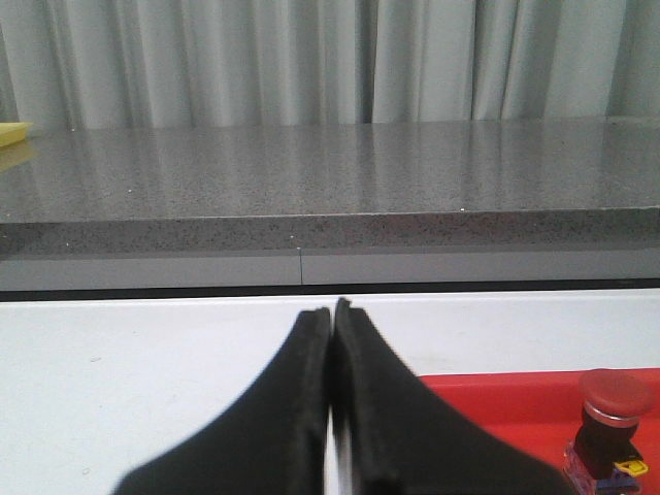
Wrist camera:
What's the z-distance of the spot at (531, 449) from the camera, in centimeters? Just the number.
35.3
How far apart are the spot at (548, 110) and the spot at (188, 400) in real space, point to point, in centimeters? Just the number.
94.7
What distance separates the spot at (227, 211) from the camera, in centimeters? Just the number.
56.6
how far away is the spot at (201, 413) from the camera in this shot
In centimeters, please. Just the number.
40.2
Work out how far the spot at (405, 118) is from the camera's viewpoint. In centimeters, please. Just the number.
108.8
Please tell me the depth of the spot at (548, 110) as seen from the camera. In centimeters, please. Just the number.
106.8
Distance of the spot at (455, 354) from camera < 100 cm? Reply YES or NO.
YES
